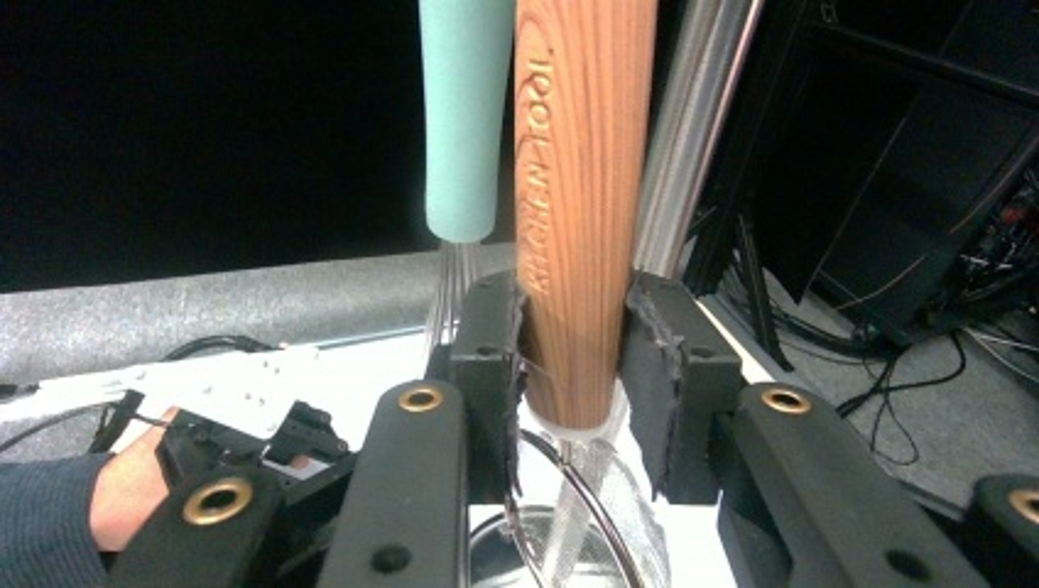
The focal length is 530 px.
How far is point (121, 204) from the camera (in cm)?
107.4
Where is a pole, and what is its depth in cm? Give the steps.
Position in the image: (692, 126)
Edges: (657, 122), (713, 139)
Span in pixels = √((713 − 657)² + (139 − 122)²) = 59 px
Real span ≈ 1.5 cm
Distance = focal length × real span / span in pixels = 530 × 1.5 / 59 = 13.5 cm
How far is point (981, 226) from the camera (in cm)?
121.6
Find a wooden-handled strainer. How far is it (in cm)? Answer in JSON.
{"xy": [581, 184], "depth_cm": 8.4}
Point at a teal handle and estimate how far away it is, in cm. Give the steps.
Position in the image: (461, 126)
Edges: (425, 122), (503, 122)
Span in pixels = 503 − 425 = 78 px
Real span ≈ 2.2 cm
Distance = focal length × real span / span in pixels = 530 × 2.2 / 78 = 14.9 cm
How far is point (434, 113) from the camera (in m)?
0.15
